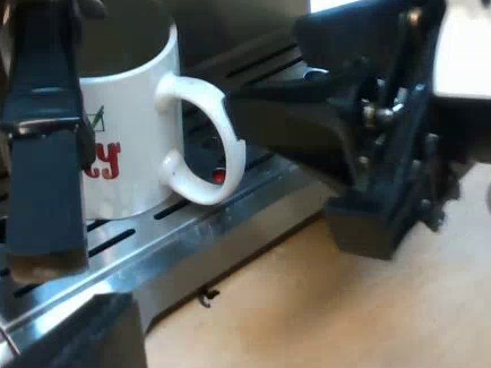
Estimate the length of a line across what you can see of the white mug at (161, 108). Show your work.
Physical size: about 10.3 cm
Edge pixels: (157, 3), (165, 198)
Apparent size = sqrt((165 - 157)^2 + (198 - 3)^2) = 195 px
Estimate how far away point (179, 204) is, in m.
0.382
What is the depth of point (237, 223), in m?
0.384
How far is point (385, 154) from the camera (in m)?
0.217
